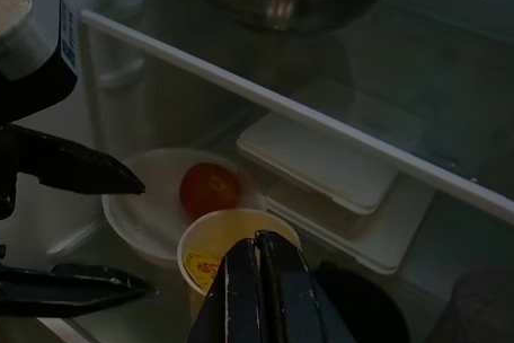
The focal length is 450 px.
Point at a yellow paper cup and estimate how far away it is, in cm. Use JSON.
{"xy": [206, 242], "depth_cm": 35.4}
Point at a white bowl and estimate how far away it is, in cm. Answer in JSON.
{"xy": [151, 220], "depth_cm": 42.7}
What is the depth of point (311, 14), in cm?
31.0
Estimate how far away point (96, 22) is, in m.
0.327
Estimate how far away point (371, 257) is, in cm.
39.7
